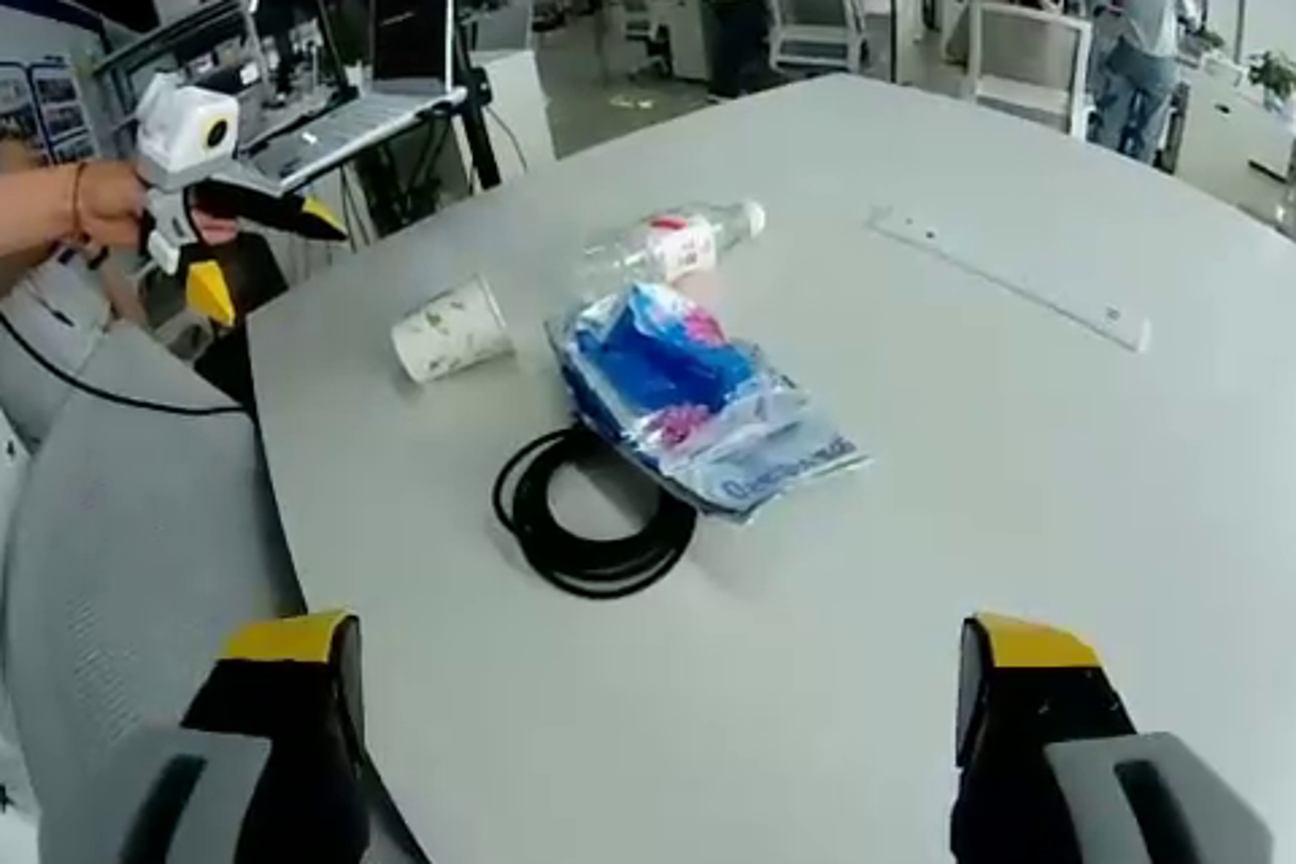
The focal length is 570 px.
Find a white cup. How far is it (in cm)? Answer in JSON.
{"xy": [460, 330], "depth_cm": 39.0}
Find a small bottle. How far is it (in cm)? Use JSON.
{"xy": [668, 244], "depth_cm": 44.7}
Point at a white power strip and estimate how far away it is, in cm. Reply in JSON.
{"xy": [1119, 325], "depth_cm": 36.4}
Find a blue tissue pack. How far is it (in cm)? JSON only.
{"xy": [687, 400], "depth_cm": 30.4}
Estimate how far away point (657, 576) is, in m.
0.27
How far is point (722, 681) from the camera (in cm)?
22.8
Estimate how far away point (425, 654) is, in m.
0.25
